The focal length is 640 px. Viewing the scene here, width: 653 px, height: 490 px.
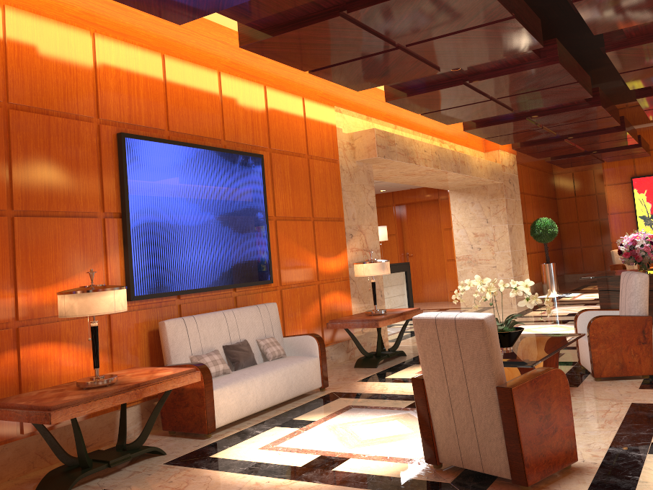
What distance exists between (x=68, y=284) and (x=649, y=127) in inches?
642

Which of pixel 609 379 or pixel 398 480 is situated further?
pixel 609 379

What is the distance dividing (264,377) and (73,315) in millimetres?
2013

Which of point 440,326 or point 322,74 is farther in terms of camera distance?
point 322,74

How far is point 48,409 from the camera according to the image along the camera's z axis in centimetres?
392

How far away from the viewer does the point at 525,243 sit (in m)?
15.3

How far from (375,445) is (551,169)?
1739cm

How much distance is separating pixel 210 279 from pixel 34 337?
188 centimetres

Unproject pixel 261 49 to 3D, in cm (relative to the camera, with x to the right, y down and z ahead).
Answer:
(-58, -177, 571)

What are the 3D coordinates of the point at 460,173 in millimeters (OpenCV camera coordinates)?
(2518, -1350, 11912)

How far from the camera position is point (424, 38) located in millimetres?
5753

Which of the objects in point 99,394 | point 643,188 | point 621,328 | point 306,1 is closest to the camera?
point 99,394

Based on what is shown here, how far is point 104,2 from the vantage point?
5.55 m

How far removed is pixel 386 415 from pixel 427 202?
1210cm

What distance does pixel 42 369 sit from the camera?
480 cm

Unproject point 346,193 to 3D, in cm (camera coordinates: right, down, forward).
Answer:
(28, -72, 892)

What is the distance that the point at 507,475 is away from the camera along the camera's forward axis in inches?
140

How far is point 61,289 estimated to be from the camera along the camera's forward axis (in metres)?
4.98

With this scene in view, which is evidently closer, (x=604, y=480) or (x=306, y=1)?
(x=604, y=480)

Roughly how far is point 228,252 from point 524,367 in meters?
3.28

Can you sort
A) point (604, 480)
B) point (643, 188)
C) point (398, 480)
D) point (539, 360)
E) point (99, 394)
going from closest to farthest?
point (604, 480) < point (398, 480) < point (99, 394) < point (539, 360) < point (643, 188)

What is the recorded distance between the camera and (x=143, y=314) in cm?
565

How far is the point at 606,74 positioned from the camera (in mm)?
10983
